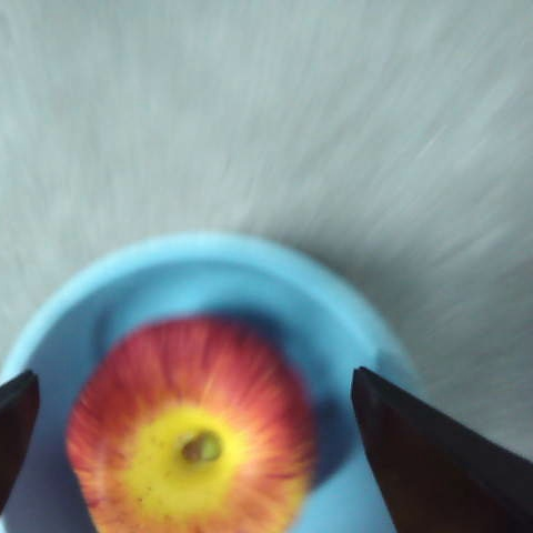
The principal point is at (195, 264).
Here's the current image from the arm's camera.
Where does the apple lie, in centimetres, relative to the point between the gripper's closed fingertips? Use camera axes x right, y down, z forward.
[-0.2, 1.1, 0.0]
